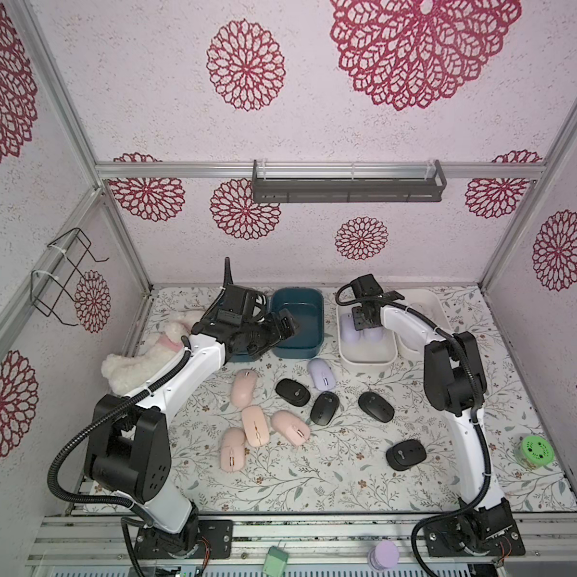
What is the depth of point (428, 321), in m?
0.69
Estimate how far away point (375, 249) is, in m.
1.18
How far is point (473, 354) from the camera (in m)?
0.64
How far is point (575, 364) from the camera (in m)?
0.89
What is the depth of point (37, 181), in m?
0.76
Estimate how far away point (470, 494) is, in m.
0.66
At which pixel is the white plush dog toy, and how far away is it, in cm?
(113, 366), 95.3 cm
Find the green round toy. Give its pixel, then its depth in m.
(535, 451), 0.830 m
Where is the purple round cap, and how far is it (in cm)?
(383, 554), 65.9 cm
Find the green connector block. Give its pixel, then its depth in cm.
(276, 560), 71.1 cm
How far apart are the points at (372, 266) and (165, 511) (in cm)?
94.7
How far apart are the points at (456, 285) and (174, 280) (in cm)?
98.0
